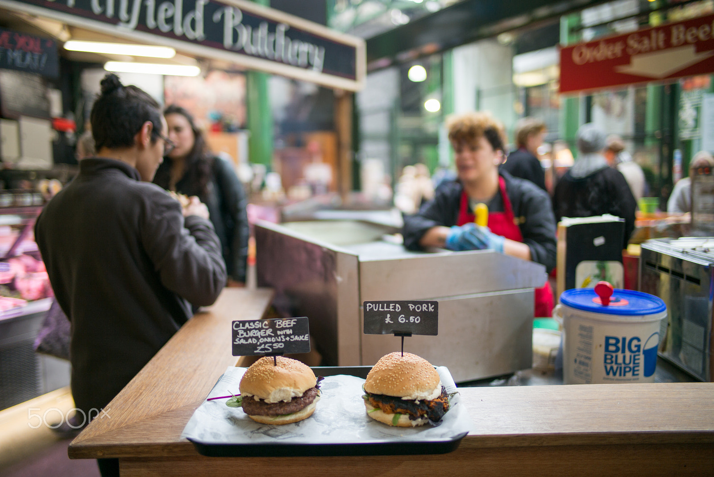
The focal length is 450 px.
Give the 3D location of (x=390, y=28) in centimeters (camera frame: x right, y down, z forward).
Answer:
(57, -354, 766)

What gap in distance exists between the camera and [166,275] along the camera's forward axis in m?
1.53

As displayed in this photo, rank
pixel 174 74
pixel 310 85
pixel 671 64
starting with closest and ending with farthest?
pixel 671 64, pixel 174 74, pixel 310 85

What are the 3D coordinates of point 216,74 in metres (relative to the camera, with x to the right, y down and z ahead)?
(-2.82, -3.29, 9.12)

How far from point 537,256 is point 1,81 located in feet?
17.6

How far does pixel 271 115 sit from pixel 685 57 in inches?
432

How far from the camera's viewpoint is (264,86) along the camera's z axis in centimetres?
955

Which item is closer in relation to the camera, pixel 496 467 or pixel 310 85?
pixel 496 467

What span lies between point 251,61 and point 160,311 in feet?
5.44

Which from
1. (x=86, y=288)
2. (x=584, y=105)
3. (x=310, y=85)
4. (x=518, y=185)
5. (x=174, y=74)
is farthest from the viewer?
(x=310, y=85)

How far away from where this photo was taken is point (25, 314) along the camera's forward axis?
2.89 metres

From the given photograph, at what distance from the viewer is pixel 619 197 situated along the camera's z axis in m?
2.12

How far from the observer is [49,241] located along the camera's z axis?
5.01ft

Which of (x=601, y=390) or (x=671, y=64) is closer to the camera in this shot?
(x=601, y=390)

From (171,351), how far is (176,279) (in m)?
0.23

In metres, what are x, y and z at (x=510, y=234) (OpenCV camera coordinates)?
(0.76, -0.02, 2.24)

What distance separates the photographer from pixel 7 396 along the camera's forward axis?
9.18 feet

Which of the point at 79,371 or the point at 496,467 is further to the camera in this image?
the point at 79,371

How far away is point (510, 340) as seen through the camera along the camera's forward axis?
5.09 ft

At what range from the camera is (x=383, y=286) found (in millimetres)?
1467

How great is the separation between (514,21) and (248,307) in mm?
5352

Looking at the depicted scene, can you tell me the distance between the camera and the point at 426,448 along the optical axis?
862 millimetres

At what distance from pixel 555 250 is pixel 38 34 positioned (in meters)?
5.40
